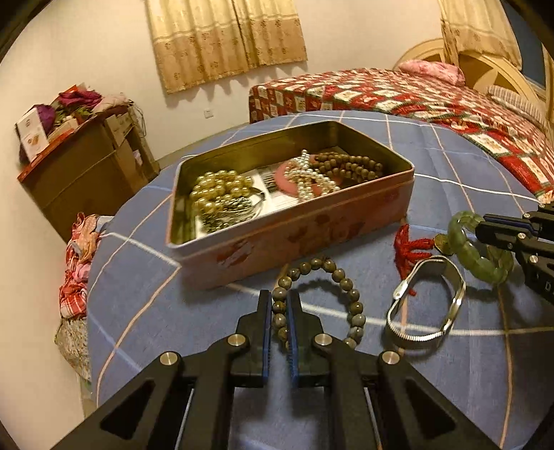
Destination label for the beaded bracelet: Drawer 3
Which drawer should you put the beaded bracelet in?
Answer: Drawer 3
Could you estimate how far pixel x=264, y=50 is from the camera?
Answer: 1712 mm.
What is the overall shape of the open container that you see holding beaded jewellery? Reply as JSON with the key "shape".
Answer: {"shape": "rectangular"}
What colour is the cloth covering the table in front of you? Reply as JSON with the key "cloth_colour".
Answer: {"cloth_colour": "blue"}
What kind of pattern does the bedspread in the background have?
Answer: It has a busy red and white pattern.
